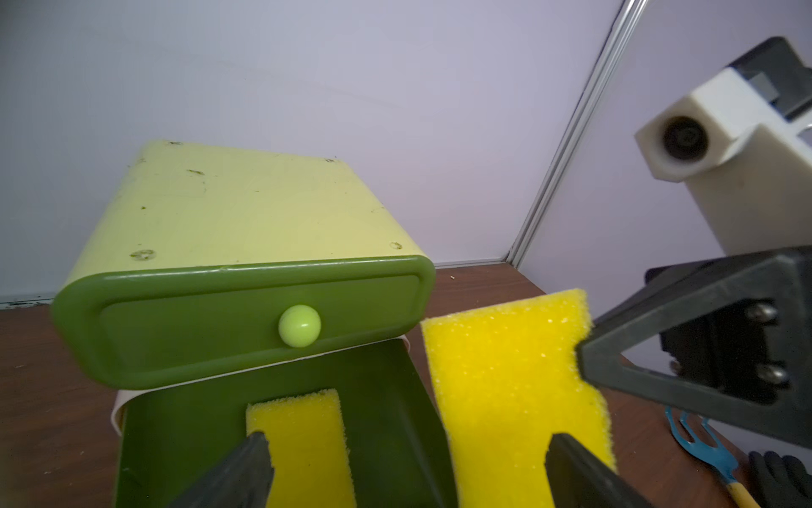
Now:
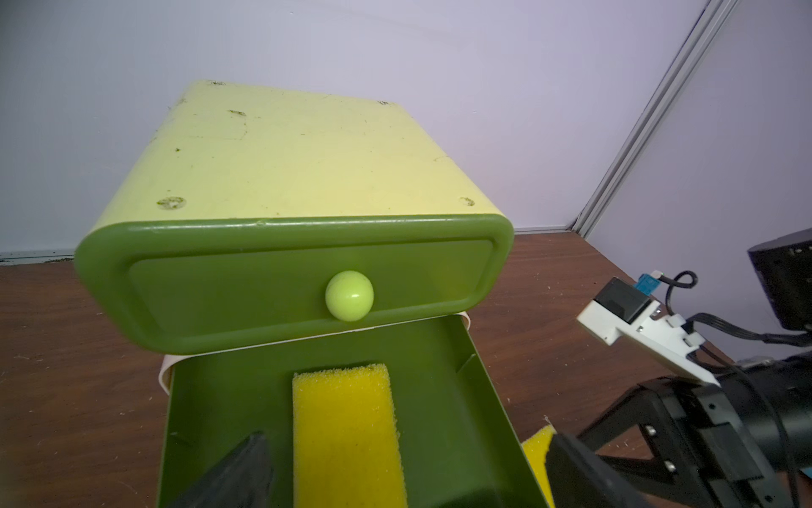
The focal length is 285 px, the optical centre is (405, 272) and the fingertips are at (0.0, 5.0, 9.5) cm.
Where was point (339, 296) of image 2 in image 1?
[290, 326]
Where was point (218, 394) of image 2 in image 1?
[169, 429]
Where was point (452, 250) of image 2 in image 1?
[385, 285]
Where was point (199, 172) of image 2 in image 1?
[166, 227]
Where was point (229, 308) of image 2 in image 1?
[190, 342]
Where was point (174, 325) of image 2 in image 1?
[138, 361]
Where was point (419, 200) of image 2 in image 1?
[356, 245]
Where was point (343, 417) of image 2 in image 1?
[295, 440]
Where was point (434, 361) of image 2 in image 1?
[378, 383]
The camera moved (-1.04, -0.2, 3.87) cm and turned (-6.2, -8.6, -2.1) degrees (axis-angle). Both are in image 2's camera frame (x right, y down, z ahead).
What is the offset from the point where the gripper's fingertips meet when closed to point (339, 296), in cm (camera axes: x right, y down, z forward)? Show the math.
Same point in image 1: (290, 326)
Lens distortion: small
With the camera's turn undone = (290, 326) rotated by (6.2, 8.6, 2.1) degrees = (337, 290)
Shift in y = 290 - 296 = -6 px, too small to triangulate
Depth ≈ 13.8 cm
Right of the camera = (x - centre x) × depth / focal length = (339 - 405) × 13.8 / 285 = -3.2 cm
Down from the camera = (y - centre y) × depth / focal length = (296 - 272) × 13.8 / 285 = 1.2 cm
From the fingertips = (right, down, depth) - fingertips = (-3.2, 1.2, 13.8) - (0.0, 5.0, 9.5) = (-3.2, -3.8, 4.3) cm
Between the fingers? no
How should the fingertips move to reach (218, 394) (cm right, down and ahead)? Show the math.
Same point in image 1: (169, 429)
Lens distortion: small, but non-square pixels can throw off triangulation
Depth ≈ 18.2 cm
Right of the camera ≈ -12.0 cm
Down from the camera ≈ 7.3 cm
From the fingertips = (right, down, depth) - fingertips = (-12.0, 7.3, 18.2) - (0.0, 5.0, 9.5) = (-12.0, 2.3, 8.7) cm
Between the fingers? no
